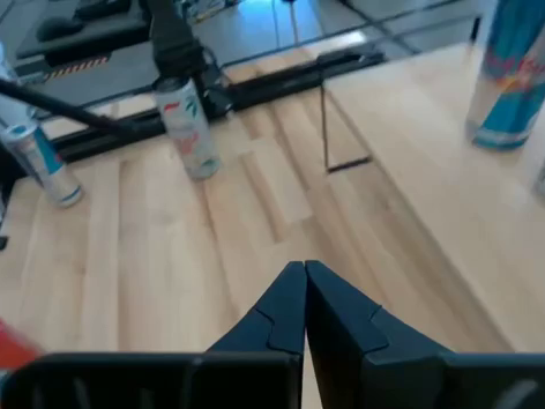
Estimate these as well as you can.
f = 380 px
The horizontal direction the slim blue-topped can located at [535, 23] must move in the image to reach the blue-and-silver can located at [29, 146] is left.
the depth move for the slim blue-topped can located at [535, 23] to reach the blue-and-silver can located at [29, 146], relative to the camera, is farther
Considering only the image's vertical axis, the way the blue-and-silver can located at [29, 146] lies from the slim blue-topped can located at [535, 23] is down.
